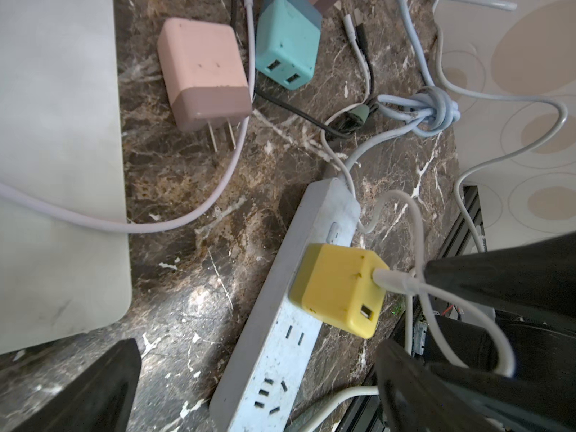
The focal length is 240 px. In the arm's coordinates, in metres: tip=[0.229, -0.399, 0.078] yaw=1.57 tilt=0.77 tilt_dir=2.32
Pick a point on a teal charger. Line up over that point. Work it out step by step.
Teal charger: at (290, 21)
Going straight down, the gripper lands at: (193, 306)
Error right in the picture: about 0.052 m
Error up in the picture: about 0.169 m
Picture right, in the arm's axes = (cos(yaw), sin(yaw)) = (cos(1.57), sin(1.57)) = (0.001, 1.000)
Picture up, in the arm's axes = (-sin(yaw), cos(yaw)) = (-1.000, 0.001)
Move = error right * picture right + error up * picture up = 0.052 * (0.001, 1.000) + 0.169 * (-1.000, 0.001) = (-0.169, 0.052) m
Goal = tip + move = (0.229, -0.399) + (-0.169, 0.052) = (0.060, -0.347) m
Length of the move = sqrt((-0.169)^2 + 0.052^2) = 0.177 m
Lined up before the move (within 0.02 m)? 0.177 >= 0.02, so no
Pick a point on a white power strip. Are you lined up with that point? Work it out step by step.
White power strip: at (251, 402)
Going straight down, the gripper lands at: (193, 306)
Error right in the picture: about 0.024 m
Error up in the picture: about -0.050 m
Picture right, in the arm's axes = (cos(yaw), sin(yaw)) = (cos(1.57), sin(1.57)) = (0.001, 1.000)
Picture up, in the arm's axes = (-sin(yaw), cos(yaw)) = (-1.000, 0.001)
Move = error right * picture right + error up * picture up = 0.024 * (0.001, 1.000) + (-0.050) * (-1.000, 0.001) = (0.050, 0.024) m
Goal = tip + move = (0.229, -0.399) + (0.050, 0.024) = (0.279, -0.375) m
Length of the move = sqrt(0.050^2 + 0.024^2) = 0.055 m
Lined up (within 0.02 m)? 0.055 >= 0.02, so no
